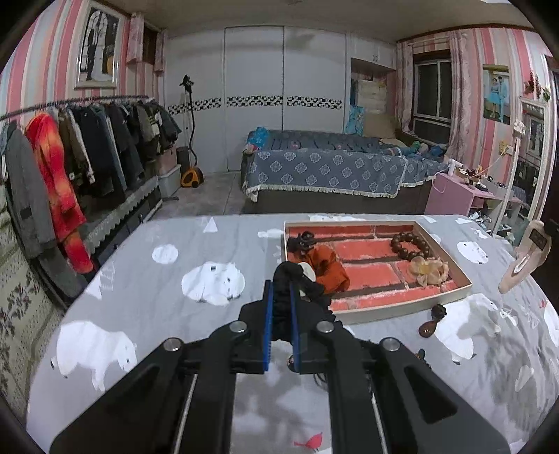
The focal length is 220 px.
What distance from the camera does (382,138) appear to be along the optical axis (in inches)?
125.91

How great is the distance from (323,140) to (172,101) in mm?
2489

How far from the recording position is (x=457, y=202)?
53.09 inches

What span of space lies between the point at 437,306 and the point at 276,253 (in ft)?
1.010

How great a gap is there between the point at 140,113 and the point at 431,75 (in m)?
3.894

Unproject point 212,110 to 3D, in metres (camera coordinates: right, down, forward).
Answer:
(-1.044, -1.855, 2.881)

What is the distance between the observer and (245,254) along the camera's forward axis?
15.88 inches

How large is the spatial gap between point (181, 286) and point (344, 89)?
12.037 feet

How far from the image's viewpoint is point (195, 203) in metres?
2.401

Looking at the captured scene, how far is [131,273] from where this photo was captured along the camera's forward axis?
33.0cm

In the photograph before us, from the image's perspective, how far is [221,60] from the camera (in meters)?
2.452

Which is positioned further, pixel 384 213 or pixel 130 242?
pixel 384 213

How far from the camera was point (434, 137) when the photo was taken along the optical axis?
2.366 m

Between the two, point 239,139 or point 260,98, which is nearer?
point 260,98

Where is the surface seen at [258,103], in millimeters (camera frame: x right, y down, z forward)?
(-326, -1939, 2917)

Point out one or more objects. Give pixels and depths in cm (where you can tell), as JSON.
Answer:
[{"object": "black scrunchie", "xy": [284, 280], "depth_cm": 11.9}, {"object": "beige clip", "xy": [524, 258]}]

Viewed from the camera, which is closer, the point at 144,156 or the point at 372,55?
the point at 144,156

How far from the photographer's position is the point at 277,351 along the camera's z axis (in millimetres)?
234
